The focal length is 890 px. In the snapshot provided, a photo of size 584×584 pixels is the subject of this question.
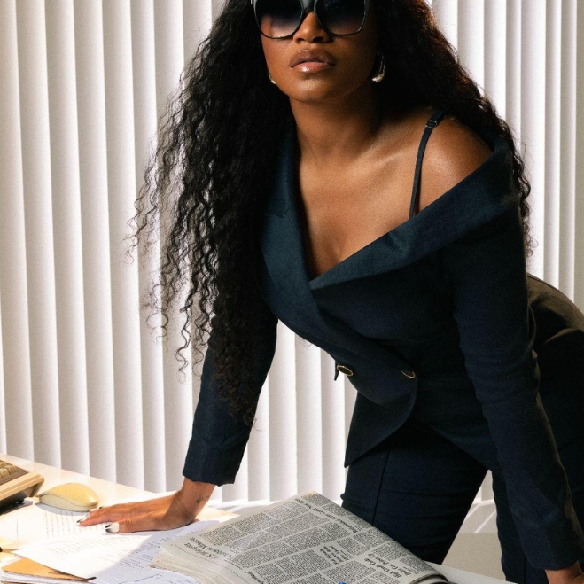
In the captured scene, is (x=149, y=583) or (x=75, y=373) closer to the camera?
(x=149, y=583)

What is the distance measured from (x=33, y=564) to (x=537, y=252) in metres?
2.05

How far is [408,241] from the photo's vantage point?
3.97 feet

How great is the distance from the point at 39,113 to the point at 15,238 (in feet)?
1.25

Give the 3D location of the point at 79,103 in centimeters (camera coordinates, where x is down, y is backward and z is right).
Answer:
(-56, -266, -63)

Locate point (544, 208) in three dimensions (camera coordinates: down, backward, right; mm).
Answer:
(-265, -2821, 803)

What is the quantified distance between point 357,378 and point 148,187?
1.65 ft

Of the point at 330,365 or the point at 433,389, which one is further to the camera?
the point at 330,365

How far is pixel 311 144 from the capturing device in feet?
4.50

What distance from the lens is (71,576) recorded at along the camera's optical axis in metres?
1.18

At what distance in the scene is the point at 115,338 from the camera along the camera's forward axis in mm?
2760

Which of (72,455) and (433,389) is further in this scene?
(72,455)

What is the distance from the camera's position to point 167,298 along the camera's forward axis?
156 centimetres

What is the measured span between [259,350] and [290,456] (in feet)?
4.64

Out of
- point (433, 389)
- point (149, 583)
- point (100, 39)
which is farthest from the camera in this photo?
point (100, 39)

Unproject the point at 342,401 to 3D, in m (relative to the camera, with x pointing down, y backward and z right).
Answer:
(0.35, -2.85, 0.16)

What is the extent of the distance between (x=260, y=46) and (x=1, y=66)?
1.48 meters

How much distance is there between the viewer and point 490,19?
107 inches

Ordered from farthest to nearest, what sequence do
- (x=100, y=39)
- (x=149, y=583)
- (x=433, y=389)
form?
1. (x=100, y=39)
2. (x=433, y=389)
3. (x=149, y=583)

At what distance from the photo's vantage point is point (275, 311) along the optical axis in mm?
1476

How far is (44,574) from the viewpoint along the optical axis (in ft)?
3.87

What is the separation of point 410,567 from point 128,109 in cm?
190

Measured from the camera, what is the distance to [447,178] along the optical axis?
122 centimetres
